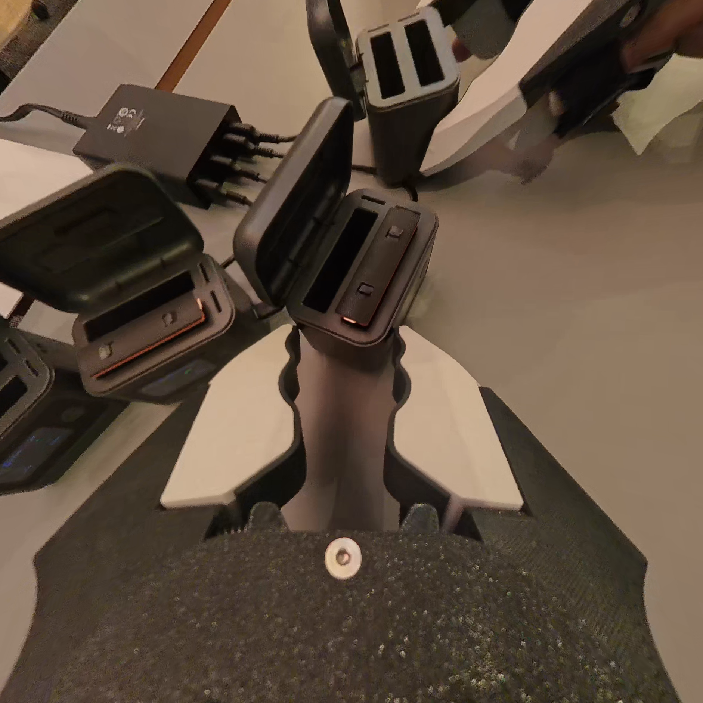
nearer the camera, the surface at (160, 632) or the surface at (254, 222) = The surface at (160, 632).
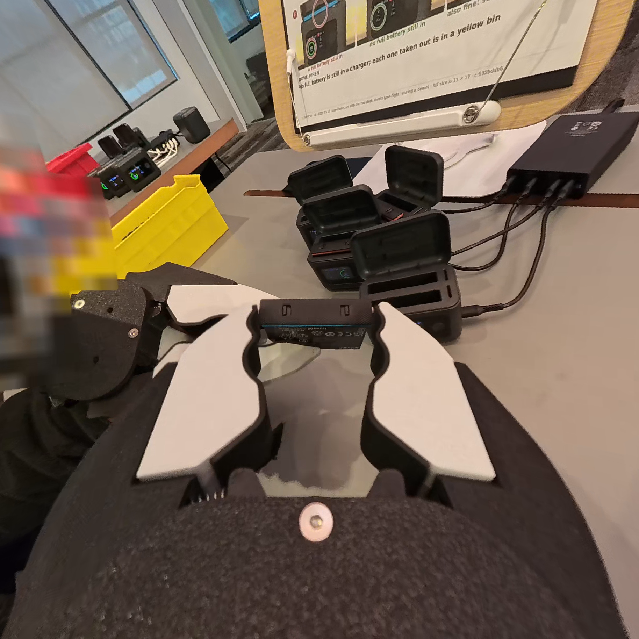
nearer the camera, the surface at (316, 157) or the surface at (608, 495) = The surface at (608, 495).
